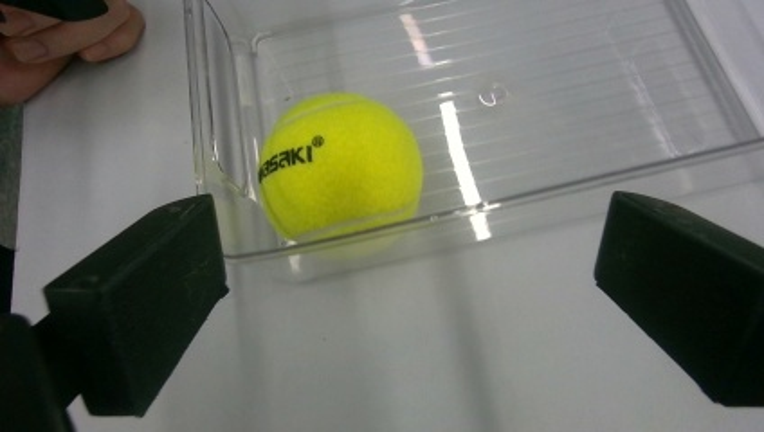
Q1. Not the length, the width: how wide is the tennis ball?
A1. 5.9 cm

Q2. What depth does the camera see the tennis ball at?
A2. 13.1 cm

